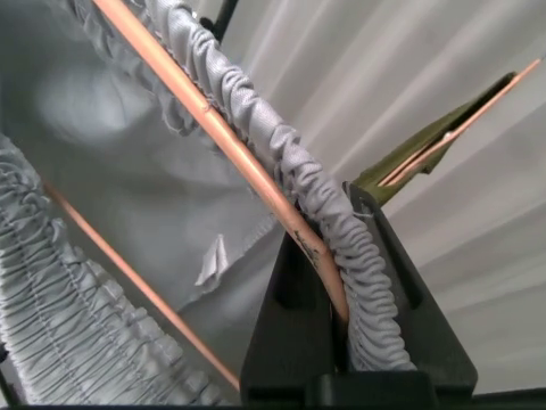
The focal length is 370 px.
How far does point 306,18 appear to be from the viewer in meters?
1.258

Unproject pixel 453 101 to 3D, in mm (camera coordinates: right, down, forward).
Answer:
(494, -282, 963)

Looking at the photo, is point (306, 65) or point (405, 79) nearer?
point (405, 79)

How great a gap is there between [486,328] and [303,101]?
3.390 ft

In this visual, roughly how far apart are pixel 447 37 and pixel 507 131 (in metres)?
0.299

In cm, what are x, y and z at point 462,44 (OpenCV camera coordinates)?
(49.2, -41.5, 90.8)

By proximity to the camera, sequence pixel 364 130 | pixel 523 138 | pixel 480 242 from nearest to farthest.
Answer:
pixel 523 138 < pixel 480 242 < pixel 364 130

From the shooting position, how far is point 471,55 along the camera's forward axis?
0.895m

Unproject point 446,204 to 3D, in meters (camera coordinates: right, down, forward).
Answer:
(0.527, -0.002, 1.071)

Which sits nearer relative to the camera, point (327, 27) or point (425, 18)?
point (425, 18)

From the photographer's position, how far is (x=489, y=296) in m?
1.068

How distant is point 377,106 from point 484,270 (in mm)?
613

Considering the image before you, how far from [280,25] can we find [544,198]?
1061 millimetres

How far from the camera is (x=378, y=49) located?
1120mm

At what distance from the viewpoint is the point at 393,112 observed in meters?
1.124

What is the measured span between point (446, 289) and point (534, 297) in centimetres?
26.3

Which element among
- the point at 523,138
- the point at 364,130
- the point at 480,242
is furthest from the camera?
the point at 364,130

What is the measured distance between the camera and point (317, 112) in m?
1.400

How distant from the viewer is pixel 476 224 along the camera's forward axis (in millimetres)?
1027

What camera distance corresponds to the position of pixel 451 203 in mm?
1059

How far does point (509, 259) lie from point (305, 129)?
85.1 cm

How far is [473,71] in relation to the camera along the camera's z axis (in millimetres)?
901
